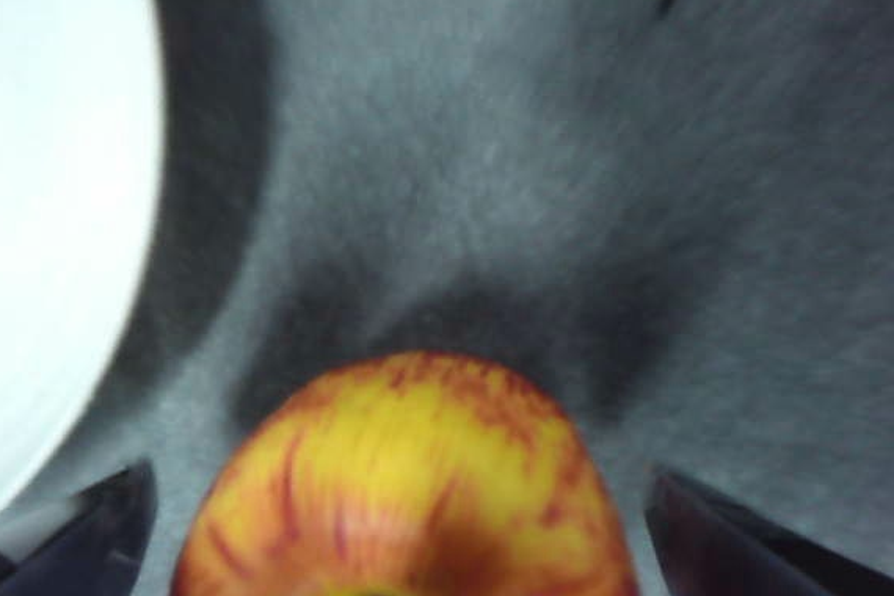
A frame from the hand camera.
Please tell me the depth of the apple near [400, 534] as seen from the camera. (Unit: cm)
8.8 centimeters
